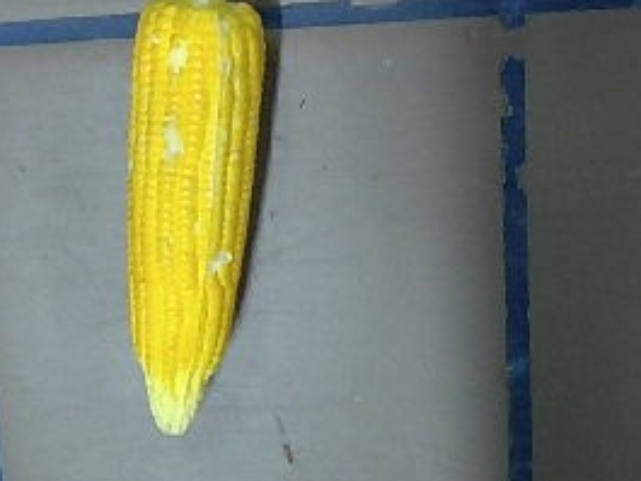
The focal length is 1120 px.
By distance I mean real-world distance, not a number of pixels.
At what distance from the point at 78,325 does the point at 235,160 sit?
118mm

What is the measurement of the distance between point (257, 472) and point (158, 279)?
0.386 feet

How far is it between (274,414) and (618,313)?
154mm

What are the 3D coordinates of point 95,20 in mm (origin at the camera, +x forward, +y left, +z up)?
(454, 92, 90)

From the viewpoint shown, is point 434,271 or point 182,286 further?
point 434,271

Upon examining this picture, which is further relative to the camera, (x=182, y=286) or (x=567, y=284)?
(x=567, y=284)

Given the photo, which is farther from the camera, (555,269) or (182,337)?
(555,269)

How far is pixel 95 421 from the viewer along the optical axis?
1.644ft

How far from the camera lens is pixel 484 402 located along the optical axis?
1.614ft

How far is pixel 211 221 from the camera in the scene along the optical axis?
1.405ft

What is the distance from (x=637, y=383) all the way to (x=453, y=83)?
0.498ft

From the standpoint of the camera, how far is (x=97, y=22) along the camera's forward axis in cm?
45.4

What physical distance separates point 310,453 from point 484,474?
77 mm

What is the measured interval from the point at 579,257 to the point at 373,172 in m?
0.09

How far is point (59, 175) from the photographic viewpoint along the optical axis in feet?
1.55

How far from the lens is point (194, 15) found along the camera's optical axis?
1.340 ft

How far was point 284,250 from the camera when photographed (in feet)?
1.57

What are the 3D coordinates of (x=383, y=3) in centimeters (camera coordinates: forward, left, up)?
(44.9, -2.5, 9.5)

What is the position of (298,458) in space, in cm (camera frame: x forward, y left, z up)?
(50.2, 1.0, -9.7)

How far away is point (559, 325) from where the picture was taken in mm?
481

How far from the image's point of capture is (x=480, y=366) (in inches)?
19.20
